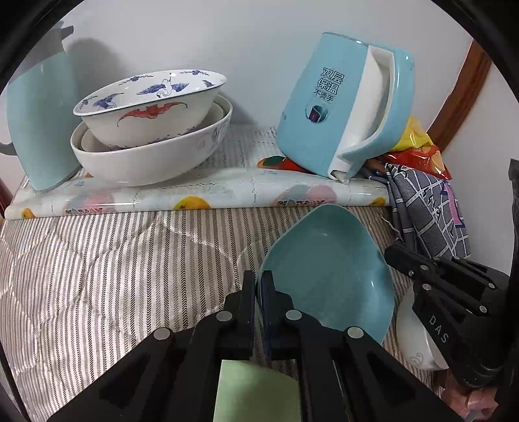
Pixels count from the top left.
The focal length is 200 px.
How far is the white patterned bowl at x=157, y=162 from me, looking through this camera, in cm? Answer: 14.6 centimetres
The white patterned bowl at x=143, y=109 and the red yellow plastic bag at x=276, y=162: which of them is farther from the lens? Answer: the red yellow plastic bag
